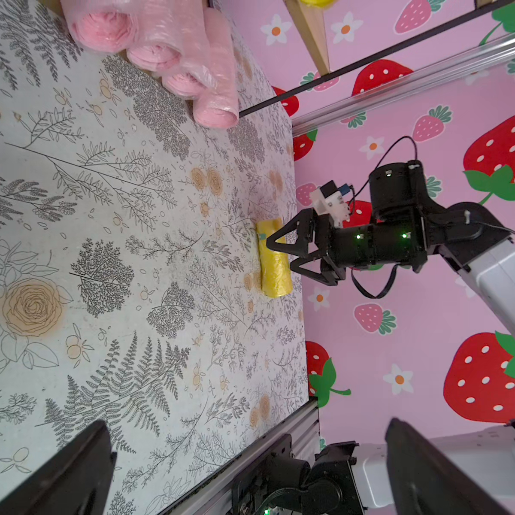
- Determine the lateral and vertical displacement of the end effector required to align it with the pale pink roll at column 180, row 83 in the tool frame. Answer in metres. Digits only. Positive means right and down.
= (-0.088, -0.117)
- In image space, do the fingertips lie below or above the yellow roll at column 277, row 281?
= below
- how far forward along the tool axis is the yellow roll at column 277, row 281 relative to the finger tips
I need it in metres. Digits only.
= 0.390
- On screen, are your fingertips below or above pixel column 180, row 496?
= above
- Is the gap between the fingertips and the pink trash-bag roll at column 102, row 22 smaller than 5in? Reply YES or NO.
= NO
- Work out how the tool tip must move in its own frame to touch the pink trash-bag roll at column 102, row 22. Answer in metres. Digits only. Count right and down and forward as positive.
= (-0.130, -0.152, +0.248)
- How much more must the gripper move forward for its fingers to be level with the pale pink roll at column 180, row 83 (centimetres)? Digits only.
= 33.6
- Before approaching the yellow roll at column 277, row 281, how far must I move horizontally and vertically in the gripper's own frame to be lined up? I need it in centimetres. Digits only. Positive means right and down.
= (+4.2, +16.9)
